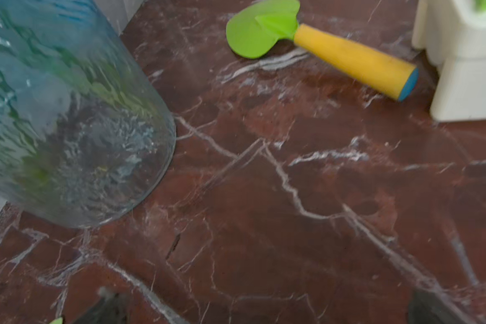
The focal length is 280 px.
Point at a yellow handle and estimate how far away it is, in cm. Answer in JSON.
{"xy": [383, 71], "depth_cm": 20.4}
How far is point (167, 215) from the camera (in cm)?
20.6
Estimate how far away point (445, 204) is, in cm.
16.9
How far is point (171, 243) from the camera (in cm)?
19.4
